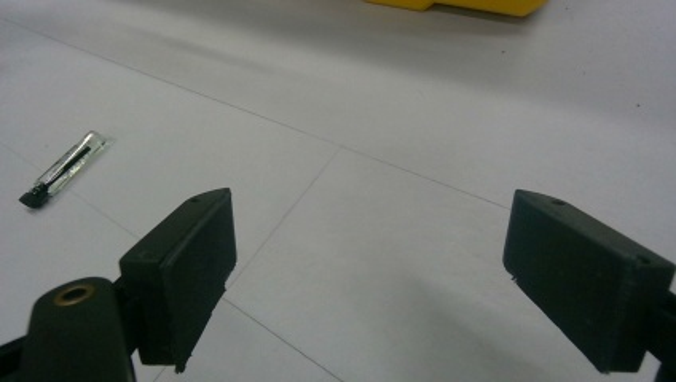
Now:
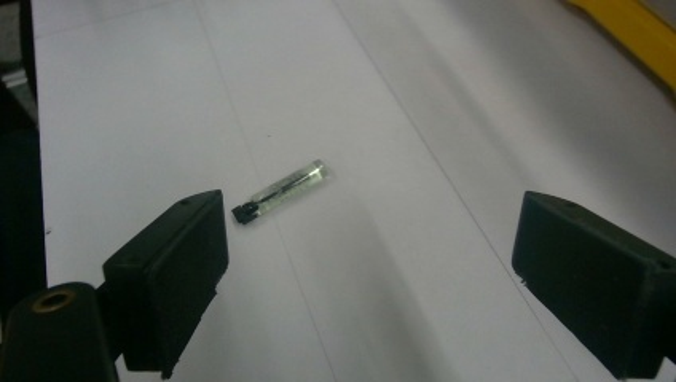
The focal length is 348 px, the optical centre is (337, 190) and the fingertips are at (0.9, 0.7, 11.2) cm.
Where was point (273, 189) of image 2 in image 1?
[58, 168]
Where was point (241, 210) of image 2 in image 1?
[30, 195]
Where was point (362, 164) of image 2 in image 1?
[134, 121]
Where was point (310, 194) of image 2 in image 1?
[95, 159]
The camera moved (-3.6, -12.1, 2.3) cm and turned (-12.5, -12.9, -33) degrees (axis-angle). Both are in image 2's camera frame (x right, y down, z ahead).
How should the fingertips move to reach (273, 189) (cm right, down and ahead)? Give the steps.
Same point in image 1: (58, 168)
Lens distortion: small
Without the rotation = (58, 168) rotated by (12.5, 12.9, 33) degrees = (221, -21)
Parallax in y = -21 - 189 = -210 px
Pixels from centre = -21 - 190 = -211 px
Depth = (focal length * move down - pixels from centre * move ahead) / parallax = (348 * (-12.1) - (-211) * 2.3) / (-210) = (-4210.8 - (-485.3)) / (-210) = -3725.5 / (-210) = 17.7 cm
Right of the camera = (x - centre x) * depth / focal length = (273 - 337) * 17.7 / 348 = -3.3 cm
Down from the camera = (y - centre y) * depth / focal length = (189 - 190) * 17.7 / 348 = -0.1 cm
From the fingertips = (right, down, depth) - fingertips = (-3.3, -0.1, 17.7) - (0.9, 0.7, 11.2) = (-4.2, -0.8, 6.5) cm
Is that point where the fingertips would close? no
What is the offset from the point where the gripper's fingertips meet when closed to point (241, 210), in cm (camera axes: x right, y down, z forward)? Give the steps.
Same point in image 1: (30, 195)
Lens distortion: small
Without the rotation = (30, 195) rotated by (12.5, 12.9, 33) degrees = (191, -9)
Parallax in y = -9 - 210 = -219 px
Pixels from centre = -9 - 190 = -199 px
Depth = (focal length * move down - pixels from centre * move ahead) / parallax = (348 * (-12.1) - (-199) * 2.3) / (-219) = (-4210.8 - (-457.7)) / (-219) = -3753.1 / (-219) = 17.1 cm
Right of the camera = (x - centre x) * depth / focal length = (241 - 337) * 17.1 / 348 = -4.7 cm
Down from the camera = (y - centre y) * depth / focal length = (210 - 190) * 17.1 / 348 = 1.0 cm
From the fingertips = (right, down, depth) - fingertips = (-4.7, 1.0, 17.1) - (0.9, 0.7, 11.2) = (-5.6, 0.3, 5.9) cm
Is that point where the fingertips would close? no
